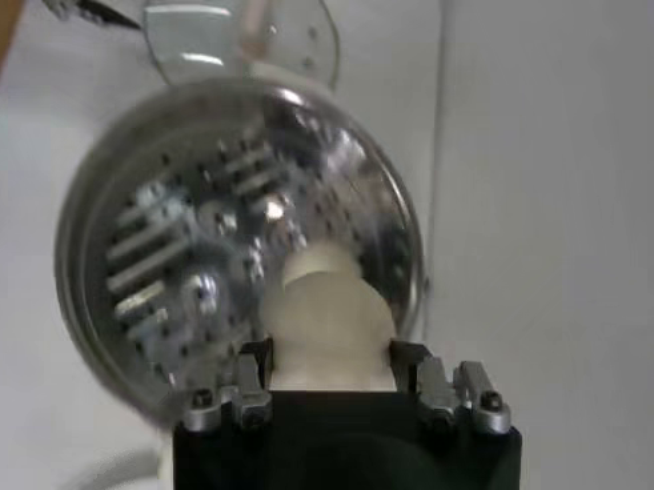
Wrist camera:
The depth at the spot at pixel (193,40) is 59.6 centimeters.
The depth at the spot at pixel (434,240) is 63.4 centimeters.
The depth at the spot at pixel (23,195) is 48.8 centimeters.
The depth at the spot at pixel (253,175) is 43.0 centimeters.
The depth at the spot at pixel (96,45) is 55.3 centimeters.
The depth at the spot at pixel (316,252) is 40.5 centimeters.
Looking through the camera, the spot at pixel (596,297) is about 70.1 centimeters away.
